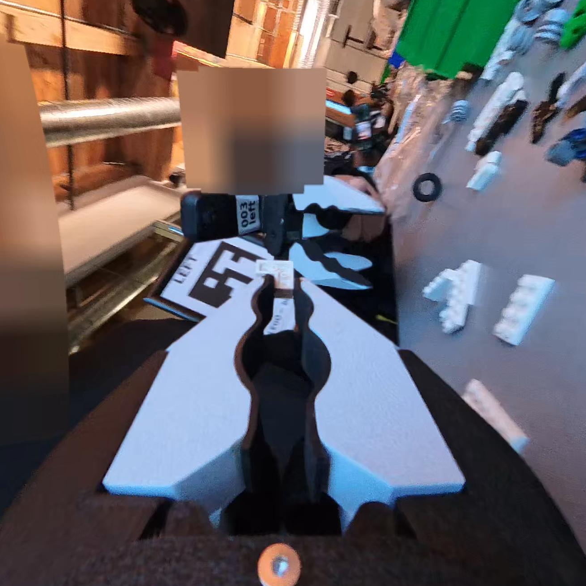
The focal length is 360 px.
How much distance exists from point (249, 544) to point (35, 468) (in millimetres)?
291

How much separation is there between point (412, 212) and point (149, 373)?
1.553ft

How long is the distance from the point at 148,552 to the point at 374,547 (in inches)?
1.26

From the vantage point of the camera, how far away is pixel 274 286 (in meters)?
0.142

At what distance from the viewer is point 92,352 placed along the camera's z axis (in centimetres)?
37.8

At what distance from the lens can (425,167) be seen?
0.495m

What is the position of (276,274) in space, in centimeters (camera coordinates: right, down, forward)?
(-0.7, -0.6, 15.1)

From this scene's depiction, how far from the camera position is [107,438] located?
2.74 inches

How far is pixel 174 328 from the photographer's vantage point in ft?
1.375

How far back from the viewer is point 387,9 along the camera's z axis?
2790 millimetres

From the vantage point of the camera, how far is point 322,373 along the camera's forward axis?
93 millimetres

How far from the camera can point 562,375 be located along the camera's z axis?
0.133 m

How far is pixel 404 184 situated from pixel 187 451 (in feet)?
1.634

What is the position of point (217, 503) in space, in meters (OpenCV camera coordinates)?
(-0.015, 0.042, 0.068)

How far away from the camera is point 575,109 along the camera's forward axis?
0.154 m

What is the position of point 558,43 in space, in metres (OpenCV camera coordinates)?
(0.173, -0.161, 0.254)
